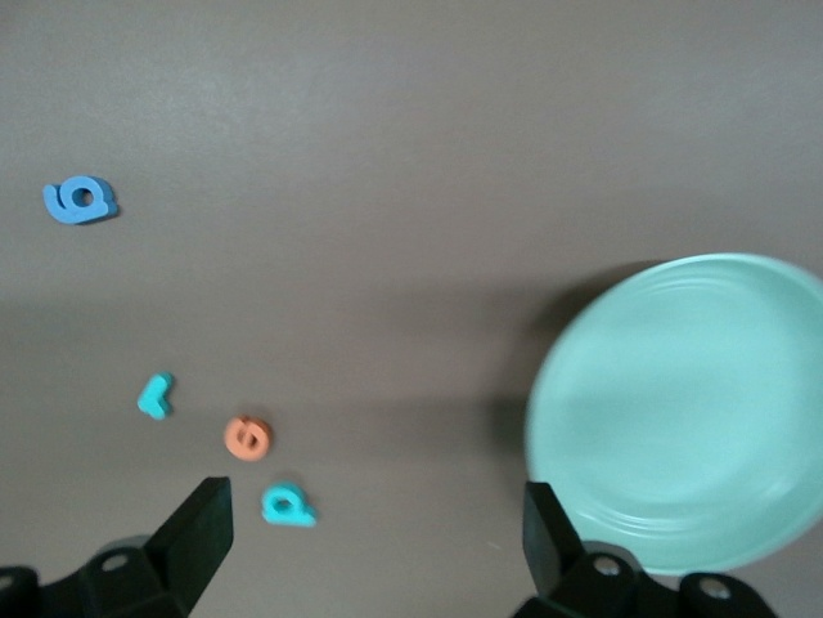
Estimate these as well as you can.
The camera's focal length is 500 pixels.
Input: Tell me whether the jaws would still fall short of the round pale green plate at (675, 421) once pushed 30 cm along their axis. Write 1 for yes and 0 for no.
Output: 0
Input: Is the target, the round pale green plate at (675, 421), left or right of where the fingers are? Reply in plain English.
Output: Should be right.
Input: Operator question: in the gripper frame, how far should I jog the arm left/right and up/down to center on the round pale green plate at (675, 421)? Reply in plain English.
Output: Shift 17.3 cm to the right and 2.5 cm down.
